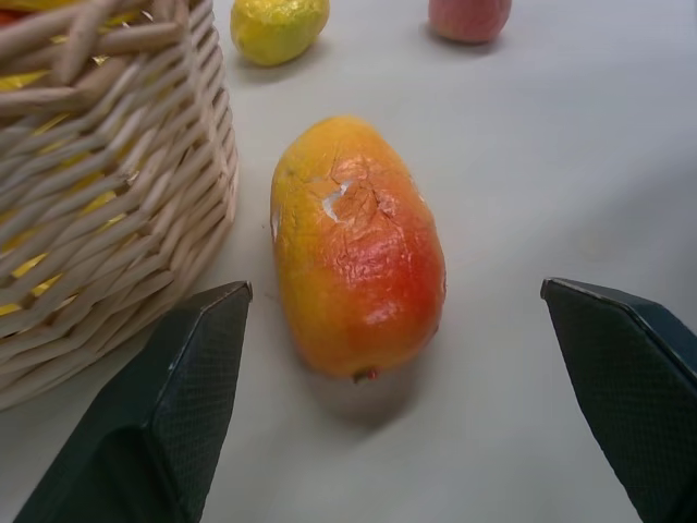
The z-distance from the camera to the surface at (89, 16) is 9.4cm.
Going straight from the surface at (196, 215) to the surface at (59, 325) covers 5.7cm.
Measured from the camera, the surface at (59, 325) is 12.4cm away.
